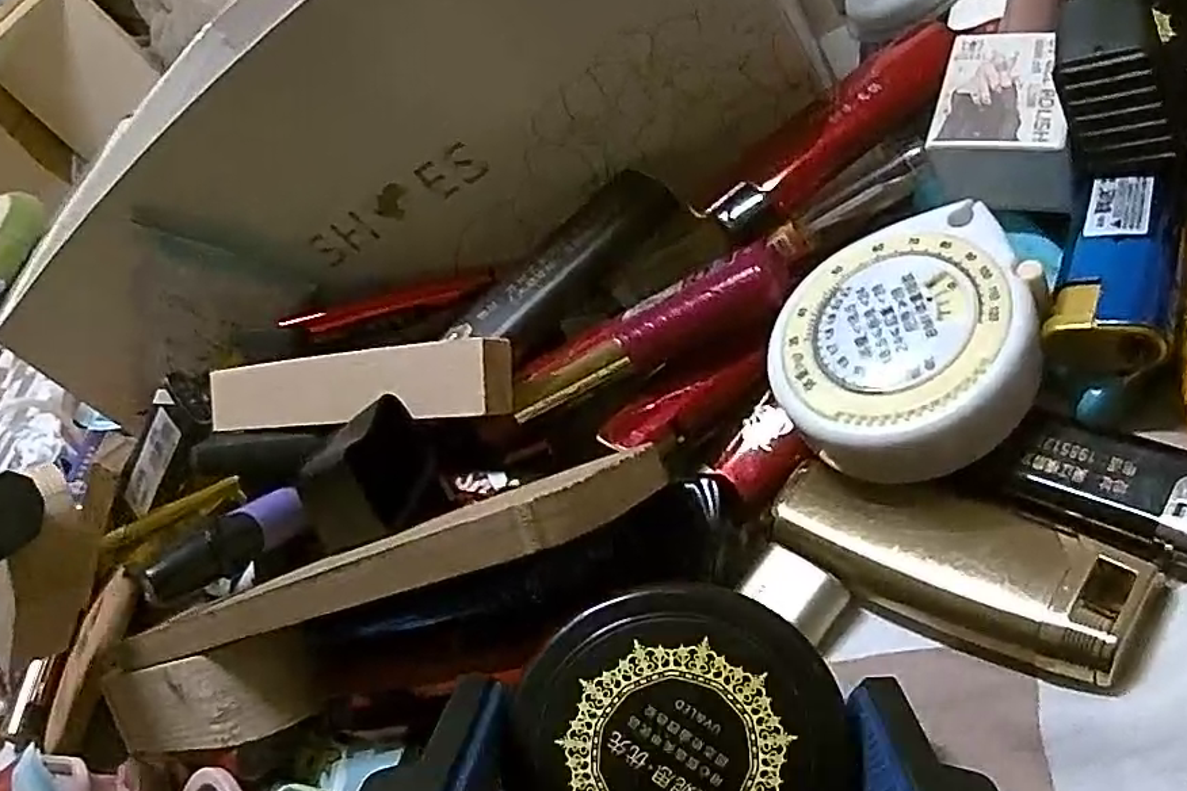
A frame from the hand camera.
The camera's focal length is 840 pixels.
1. Turning the photo upside down by spinning it 180 degrees, on which side would the gold lighter appear, right or left?
left
2. In a 1x2 grid whose cells are indexed by decreasing x, which cell contains the gold lighter, column 0 or column 1?
column 0
